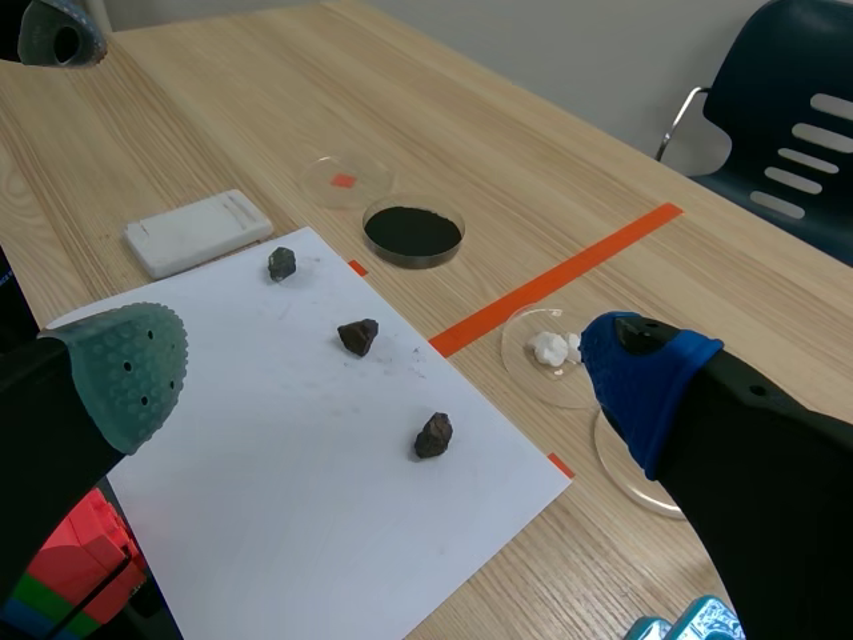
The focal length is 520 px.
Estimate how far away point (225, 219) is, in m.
0.430
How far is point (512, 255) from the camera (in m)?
0.459
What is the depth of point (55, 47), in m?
0.198
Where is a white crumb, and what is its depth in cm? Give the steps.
Position in the image: (549, 346)
Opposite edges: (532, 349), (568, 349)
Apparent span = 568 - 532 = 36 px
True span: about 2.6 cm
Distance from the camera = focal length * true span / apparent span = 520 * 2.6 / 36 = 37.6 cm
